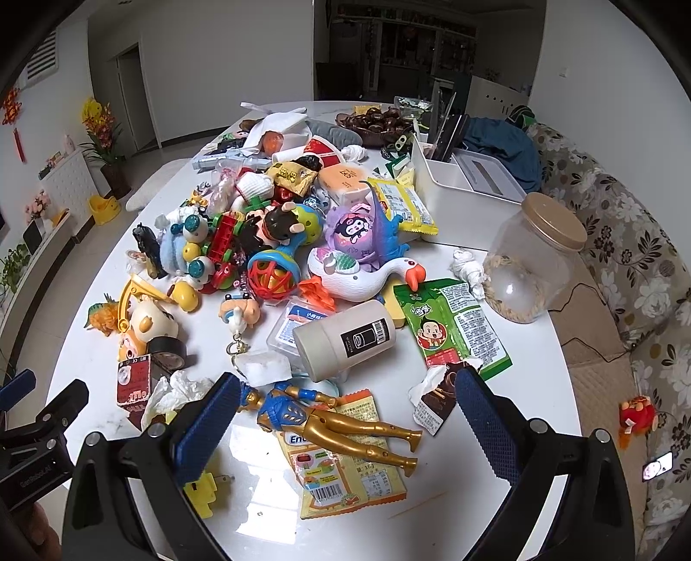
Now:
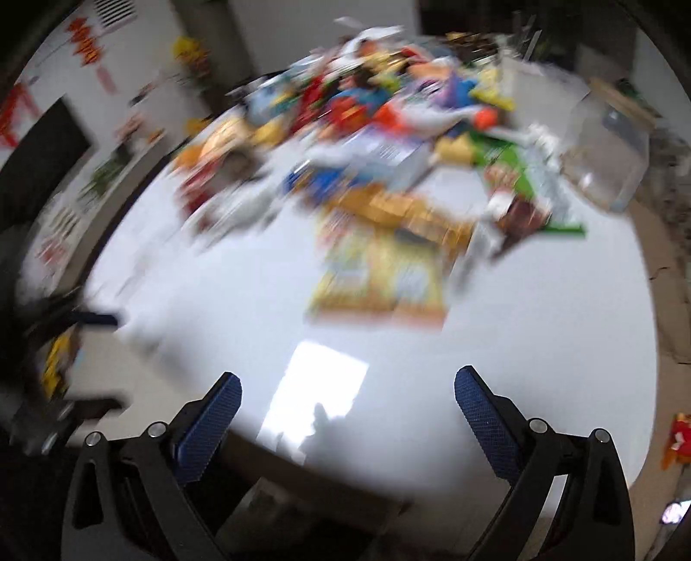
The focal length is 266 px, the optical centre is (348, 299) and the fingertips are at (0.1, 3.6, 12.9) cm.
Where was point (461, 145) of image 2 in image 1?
[392, 308]
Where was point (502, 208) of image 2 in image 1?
[437, 380]
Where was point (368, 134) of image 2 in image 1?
[299, 318]
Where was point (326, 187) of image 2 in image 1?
[275, 407]
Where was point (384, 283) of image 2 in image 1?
[357, 489]
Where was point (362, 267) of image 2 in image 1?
[335, 479]
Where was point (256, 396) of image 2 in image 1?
out of view
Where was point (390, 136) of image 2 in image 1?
[322, 318]
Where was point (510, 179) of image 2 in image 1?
[441, 337]
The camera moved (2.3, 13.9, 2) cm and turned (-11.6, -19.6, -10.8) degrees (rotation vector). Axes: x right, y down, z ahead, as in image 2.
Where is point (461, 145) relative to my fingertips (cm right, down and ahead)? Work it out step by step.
Match in image 1: (392, 308)
Lens distortion: too large to triangulate
Depth ≈ 23.3 cm
Right of the camera ≈ 12.2 cm
Down from the camera ≈ -16.6 cm
From the fingertips = (right, down, depth) − fingertips = (12.2, -16.6, 23.3) − (0.1, 3.6, 12.9) = (12.1, -20.2, 10.4) cm
Is that point where the fingertips would close? no
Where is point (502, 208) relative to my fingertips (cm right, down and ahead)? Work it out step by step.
Match in image 1: (437, 380)
Lens distortion: too large to triangulate
Depth ≈ 19.8 cm
Right of the camera ≈ 13.7 cm
Down from the camera ≈ -8.1 cm
From the fingertips = (right, down, depth) − fingertips = (13.7, -8.1, 19.8) − (0.1, 3.6, 12.9) = (13.6, -11.7, 6.9) cm
Is that point where the fingertips would close? no
